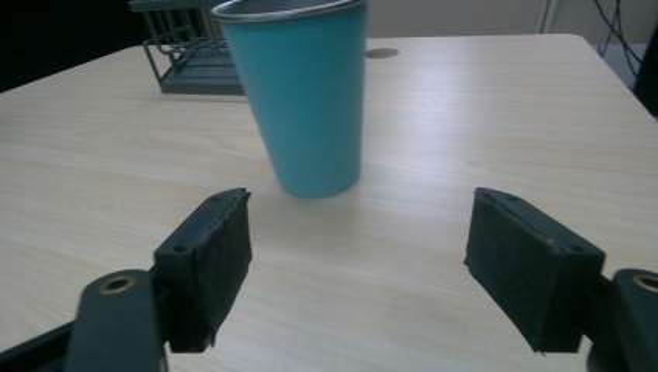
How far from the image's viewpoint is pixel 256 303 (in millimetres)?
162

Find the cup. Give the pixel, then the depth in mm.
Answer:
(301, 93), 172 mm

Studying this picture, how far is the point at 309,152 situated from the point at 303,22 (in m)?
0.072

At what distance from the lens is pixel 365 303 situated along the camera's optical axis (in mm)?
155

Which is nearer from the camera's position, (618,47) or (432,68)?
(432,68)

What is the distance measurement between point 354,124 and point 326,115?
23 mm

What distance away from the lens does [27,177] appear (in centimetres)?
28.9

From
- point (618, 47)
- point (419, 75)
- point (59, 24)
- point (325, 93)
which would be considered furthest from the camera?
point (618, 47)

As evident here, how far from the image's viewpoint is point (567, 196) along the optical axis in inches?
7.75

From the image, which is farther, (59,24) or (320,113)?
(59,24)

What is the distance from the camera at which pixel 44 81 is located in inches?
21.55

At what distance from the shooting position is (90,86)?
496 mm

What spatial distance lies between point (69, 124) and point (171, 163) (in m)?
0.200

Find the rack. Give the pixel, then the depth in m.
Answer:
(191, 53), 0.444 m

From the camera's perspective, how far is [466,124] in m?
0.276

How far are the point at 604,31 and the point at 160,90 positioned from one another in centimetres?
156.7

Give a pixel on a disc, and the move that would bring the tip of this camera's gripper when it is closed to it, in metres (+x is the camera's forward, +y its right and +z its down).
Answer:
[384, 53], offset (0.352, 0.068, -0.189)

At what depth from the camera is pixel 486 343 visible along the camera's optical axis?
0.135 m

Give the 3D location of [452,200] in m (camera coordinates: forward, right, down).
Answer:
(0.205, 0.075, 0.009)

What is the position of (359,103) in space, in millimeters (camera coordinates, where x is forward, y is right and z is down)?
(194, 18, -48)
